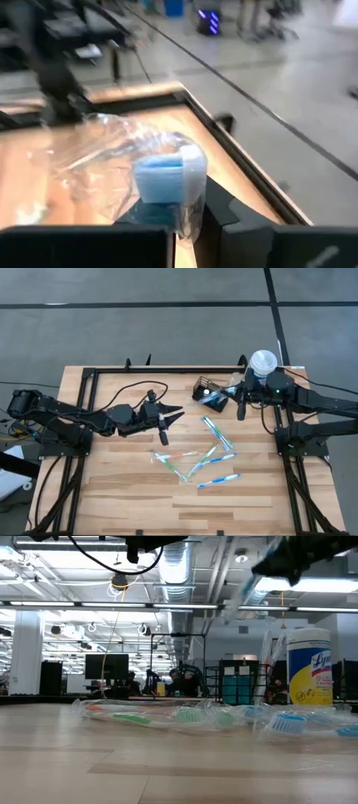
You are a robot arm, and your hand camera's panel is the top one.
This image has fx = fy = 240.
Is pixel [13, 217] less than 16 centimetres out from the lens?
no
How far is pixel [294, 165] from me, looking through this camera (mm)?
~1871 millimetres
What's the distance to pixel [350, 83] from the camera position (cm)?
~320.1 centimetres
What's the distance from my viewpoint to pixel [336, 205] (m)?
~1.585 metres
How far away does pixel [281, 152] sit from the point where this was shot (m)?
~1.987 metres
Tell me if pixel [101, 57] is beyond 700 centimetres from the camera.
no
